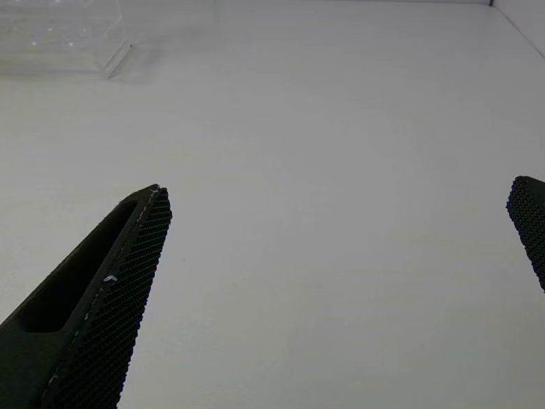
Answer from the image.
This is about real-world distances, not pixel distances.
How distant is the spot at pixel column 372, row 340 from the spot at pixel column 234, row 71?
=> 36.6 centimetres
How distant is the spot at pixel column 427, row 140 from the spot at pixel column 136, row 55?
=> 36.2 centimetres
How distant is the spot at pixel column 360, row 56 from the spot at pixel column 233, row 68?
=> 15.5 centimetres
